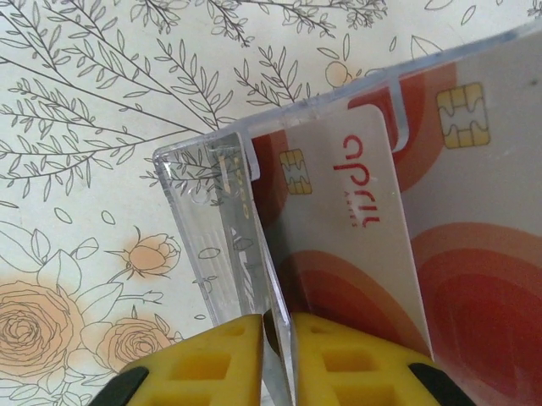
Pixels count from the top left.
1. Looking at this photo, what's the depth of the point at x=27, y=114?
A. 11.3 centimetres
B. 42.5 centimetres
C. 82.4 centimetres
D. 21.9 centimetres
A.
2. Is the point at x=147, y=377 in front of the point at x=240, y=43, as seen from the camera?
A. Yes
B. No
A.
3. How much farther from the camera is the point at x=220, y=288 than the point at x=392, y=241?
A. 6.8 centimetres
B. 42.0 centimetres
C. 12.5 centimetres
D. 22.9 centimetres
A.
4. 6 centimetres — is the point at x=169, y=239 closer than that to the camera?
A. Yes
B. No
B.
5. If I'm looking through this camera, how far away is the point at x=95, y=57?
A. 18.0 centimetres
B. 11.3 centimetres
B.
